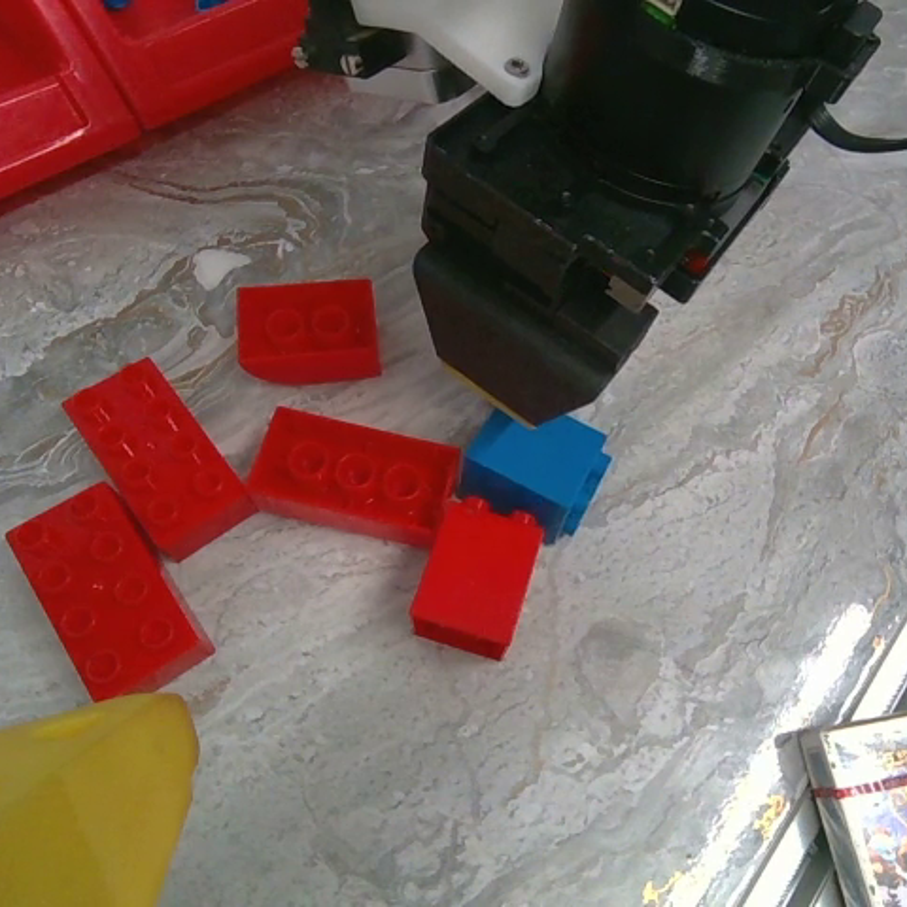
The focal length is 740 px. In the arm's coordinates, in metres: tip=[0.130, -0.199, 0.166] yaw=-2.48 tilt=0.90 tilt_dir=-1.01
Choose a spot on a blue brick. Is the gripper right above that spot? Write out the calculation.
Blue brick: pixel (545, 471)
Where the gripper would land: (497, 778)
Offset right in the picture ≈ 0.011 m
Offset up in the picture ≈ 0.092 m
Picture right, in the arm's axes = (cos(yaw), sin(yaw)) = (cos(-2.48), sin(-2.48)) = (-0.789, -0.614)
Picture up, in the arm's axes = (-sin(yaw), cos(yaw)) = (0.614, -0.789)
Move = offset right · picture right + offset up · picture up = 0.011 · (-0.789, -0.614) + 0.092 · (0.614, -0.789) = (0.048, -0.079) m
Goal = tip + move = (0.130, -0.199) + (0.048, -0.079) = (0.178, -0.278) m
Length of the move = √(0.048² + (-0.079)²) = 0.092 m
Lined up (within 0.02 m)? 0.092 ≥ 0.02, so no
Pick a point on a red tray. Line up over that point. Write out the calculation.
Red tray: pixel (33, 104)
Where the gripper would land: (497, 778)
Offset right in the picture ≈ -0.178 m
Offset up in the picture ≈ 0.219 m
Picture right, in the arm's axes = (cos(yaw), sin(yaw)) = (cos(-2.48), sin(-2.48)) = (-0.789, -0.614)
Picture up, in the arm's axes = (-sin(yaw), cos(yaw)) = (0.614, -0.789)
Move = offset right · picture right + offset up · picture up = -0.178 · (-0.789, -0.614) + 0.219 · (0.614, -0.789) = (0.275, -0.063) m
Goal = tip + move = (0.130, -0.199) + (0.275, -0.063) = (0.405, -0.262) m
Length of the move = √(0.275² + (-0.063)²) = 0.282 m
Lined up to begin with (within 0.02 m)? 0.282 ≥ 0.02, so no
